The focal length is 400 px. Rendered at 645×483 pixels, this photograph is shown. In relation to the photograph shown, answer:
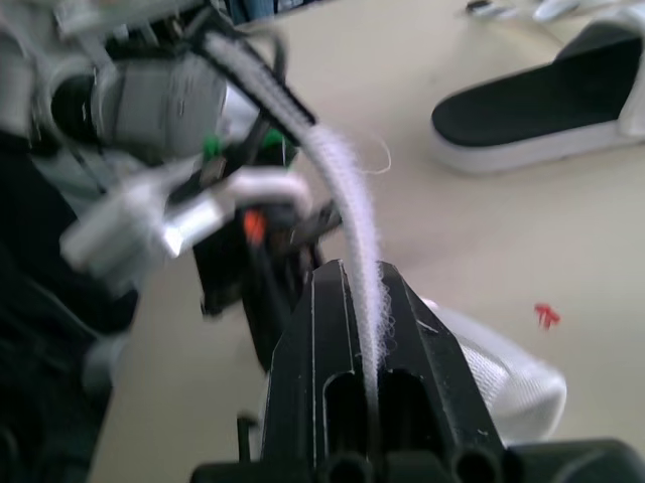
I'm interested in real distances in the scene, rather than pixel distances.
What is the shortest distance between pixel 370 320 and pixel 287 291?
0.12m

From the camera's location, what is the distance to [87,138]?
255 mm

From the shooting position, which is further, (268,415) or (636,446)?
(636,446)

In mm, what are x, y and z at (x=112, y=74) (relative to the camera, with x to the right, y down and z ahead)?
(-131, -107, 239)

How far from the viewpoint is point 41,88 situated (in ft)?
0.90

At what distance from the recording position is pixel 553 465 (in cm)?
4.9

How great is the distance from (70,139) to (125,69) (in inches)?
2.79

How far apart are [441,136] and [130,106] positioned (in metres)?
0.22

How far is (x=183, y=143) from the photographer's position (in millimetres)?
206

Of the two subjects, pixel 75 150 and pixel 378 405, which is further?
pixel 75 150

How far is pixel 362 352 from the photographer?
0.207 feet

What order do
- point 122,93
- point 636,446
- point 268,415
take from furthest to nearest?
point 122,93
point 636,446
point 268,415

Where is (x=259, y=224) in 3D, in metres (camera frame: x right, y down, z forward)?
(-0.030, -0.010, 0.182)

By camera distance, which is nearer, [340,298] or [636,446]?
[340,298]

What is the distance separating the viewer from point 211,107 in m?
0.20

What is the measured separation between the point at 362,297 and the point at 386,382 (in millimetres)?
15

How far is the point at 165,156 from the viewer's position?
0.21 meters

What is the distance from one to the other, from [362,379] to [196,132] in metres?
0.18

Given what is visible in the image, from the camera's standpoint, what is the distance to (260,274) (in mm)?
176

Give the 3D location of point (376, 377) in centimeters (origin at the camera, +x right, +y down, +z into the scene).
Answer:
(0.8, 2.0, 6.1)

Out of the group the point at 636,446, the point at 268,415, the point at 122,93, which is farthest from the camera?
the point at 122,93

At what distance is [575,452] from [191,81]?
21.6cm

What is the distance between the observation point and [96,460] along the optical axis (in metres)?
0.23
